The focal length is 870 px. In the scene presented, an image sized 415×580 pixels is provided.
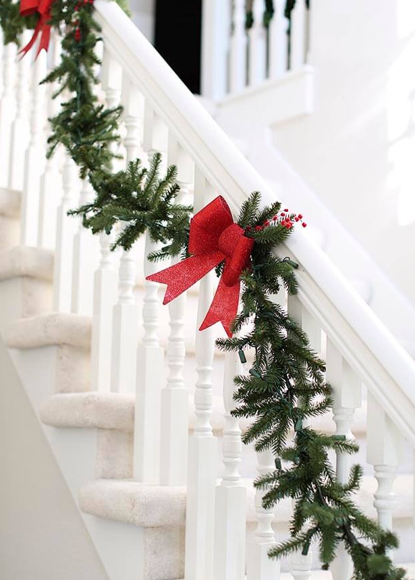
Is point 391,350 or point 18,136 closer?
point 391,350

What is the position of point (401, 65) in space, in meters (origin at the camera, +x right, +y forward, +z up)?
(0.66, 2.93, 0.77)

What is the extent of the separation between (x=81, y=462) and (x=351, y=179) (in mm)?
1573

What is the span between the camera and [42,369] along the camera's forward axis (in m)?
2.16

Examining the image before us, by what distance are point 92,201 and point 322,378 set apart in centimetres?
93

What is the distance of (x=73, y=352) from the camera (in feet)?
6.96

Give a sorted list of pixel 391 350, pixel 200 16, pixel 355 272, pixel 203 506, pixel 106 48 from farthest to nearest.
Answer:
pixel 200 16 → pixel 355 272 → pixel 106 48 → pixel 203 506 → pixel 391 350

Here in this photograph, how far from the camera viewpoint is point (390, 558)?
133 centimetres

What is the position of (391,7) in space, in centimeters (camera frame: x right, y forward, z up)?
(64, 300, 99)

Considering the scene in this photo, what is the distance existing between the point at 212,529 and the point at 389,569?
48 cm

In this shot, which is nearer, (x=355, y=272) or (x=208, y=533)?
(x=208, y=533)

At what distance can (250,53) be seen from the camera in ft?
12.0

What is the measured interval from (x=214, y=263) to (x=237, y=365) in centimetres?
20

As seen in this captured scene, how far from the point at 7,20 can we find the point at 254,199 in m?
1.33

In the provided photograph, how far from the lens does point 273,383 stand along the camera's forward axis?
151cm

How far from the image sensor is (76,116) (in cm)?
216

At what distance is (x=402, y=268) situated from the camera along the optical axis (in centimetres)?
289

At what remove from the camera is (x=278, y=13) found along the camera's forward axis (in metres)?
3.54

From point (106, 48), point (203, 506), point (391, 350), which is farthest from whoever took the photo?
point (106, 48)

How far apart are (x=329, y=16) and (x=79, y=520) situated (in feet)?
7.06

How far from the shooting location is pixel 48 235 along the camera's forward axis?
236 cm

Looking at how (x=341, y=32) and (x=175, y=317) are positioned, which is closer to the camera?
(x=175, y=317)

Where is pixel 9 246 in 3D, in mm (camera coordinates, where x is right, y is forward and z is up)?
(-564, 2483, 124)
